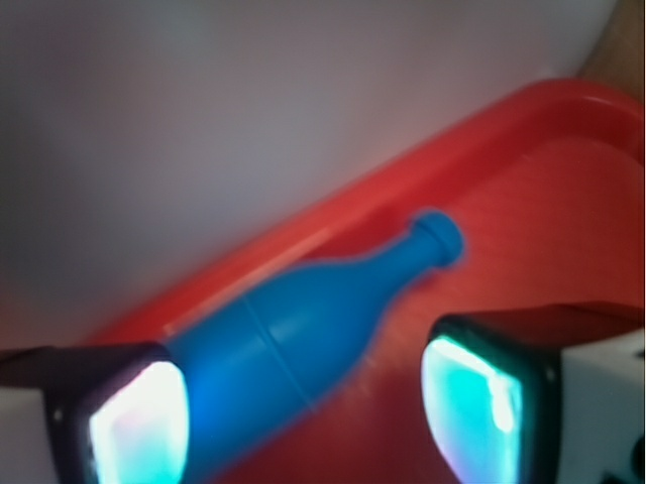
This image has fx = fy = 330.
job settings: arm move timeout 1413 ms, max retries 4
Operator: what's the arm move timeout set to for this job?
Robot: the arm move timeout is set to 1413 ms.
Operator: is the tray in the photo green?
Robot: no, the tray is red.
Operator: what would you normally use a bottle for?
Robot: a bottle is normally used for holding and pouring liquids.
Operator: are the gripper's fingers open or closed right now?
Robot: the gripper is open, with a clear gap between its two fingers.
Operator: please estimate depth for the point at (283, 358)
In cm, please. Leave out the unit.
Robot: 7.3
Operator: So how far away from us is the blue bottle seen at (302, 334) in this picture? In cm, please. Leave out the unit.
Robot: 7.5
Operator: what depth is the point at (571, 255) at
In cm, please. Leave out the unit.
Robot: 10.6
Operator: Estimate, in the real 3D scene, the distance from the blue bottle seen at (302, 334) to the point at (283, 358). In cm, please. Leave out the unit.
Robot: 0.7
